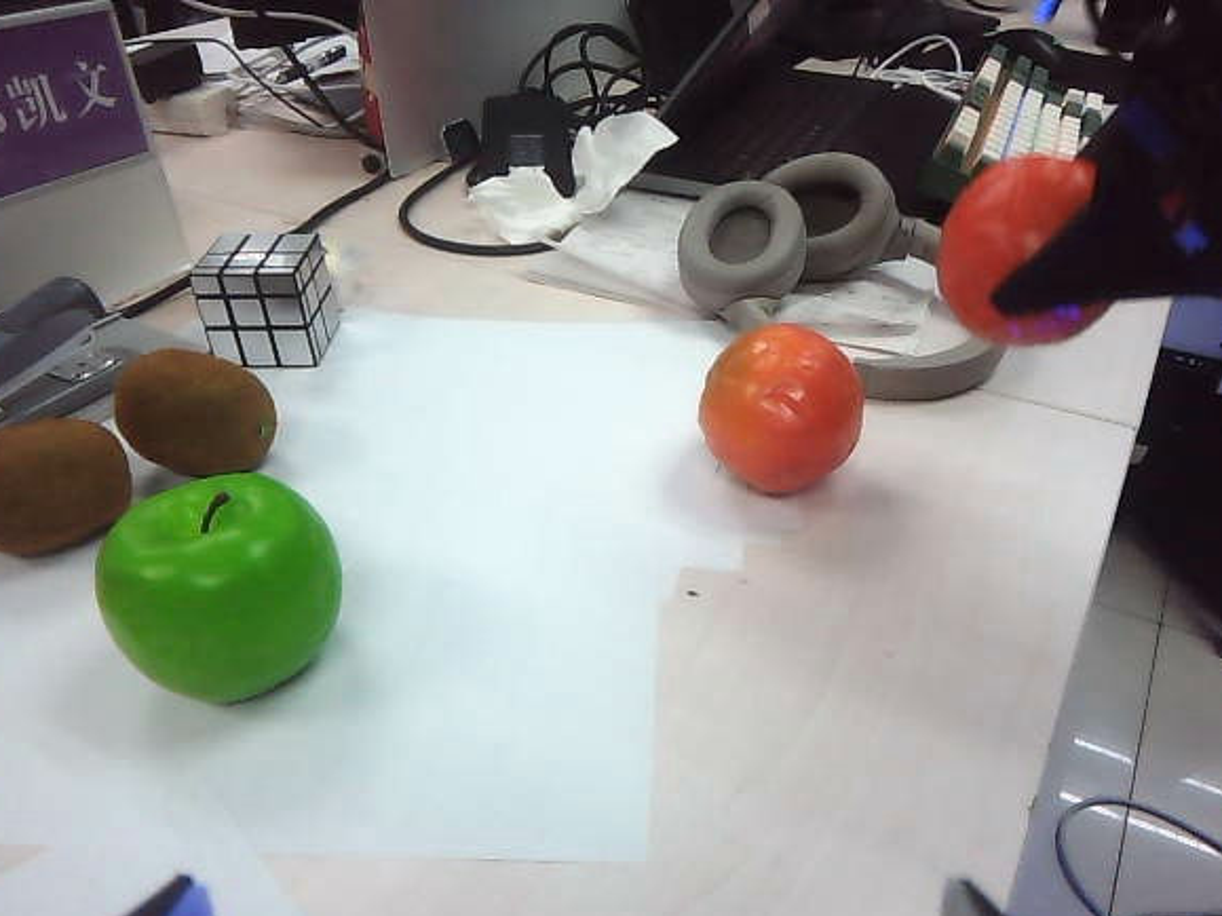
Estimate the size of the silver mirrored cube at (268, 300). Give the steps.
Actual size ≈ 7.7 cm
Edge pixels: (197, 302), (336, 299)
Size in the image = sqrt((336 - 197)^2 + (302 - 299)^2) = 139 px
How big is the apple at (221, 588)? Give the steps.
Actual size ≈ 8.1 cm
Edge pixels: (186, 483), (257, 696)
Size in the image = sqrt((257 - 186)^2 + (696 - 483)^2) = 225 px
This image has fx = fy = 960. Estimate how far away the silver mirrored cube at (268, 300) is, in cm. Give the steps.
Depth = focal length * actual size / size in the image = 960 * 7.7 / 139 = 53.2 cm
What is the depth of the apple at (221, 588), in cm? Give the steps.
Depth = focal length * actual size / size in the image = 960 * 8.1 / 225 = 34.6 cm
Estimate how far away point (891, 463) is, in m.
0.49
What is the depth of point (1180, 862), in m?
1.14
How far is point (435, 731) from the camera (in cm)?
35.1
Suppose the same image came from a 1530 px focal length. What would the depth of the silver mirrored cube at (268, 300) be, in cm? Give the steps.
Depth = focal length * actual size / size in the image = 1530 * 7.7 / 139 = 84.8 cm
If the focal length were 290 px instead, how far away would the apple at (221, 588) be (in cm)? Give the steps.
Depth = focal length * actual size / size in the image = 290 * 8.1 / 225 = 10.4 cm
